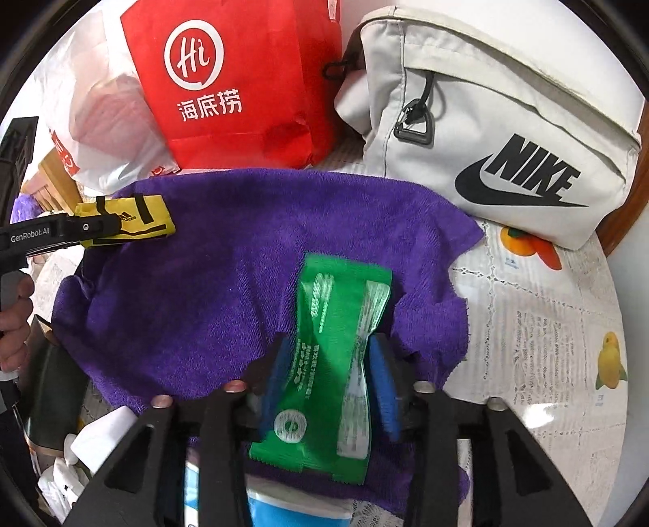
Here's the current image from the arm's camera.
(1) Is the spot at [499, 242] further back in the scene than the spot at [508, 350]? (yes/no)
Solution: yes
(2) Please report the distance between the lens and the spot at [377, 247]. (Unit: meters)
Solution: 0.182m
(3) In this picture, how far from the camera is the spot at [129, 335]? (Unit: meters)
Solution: 0.157m
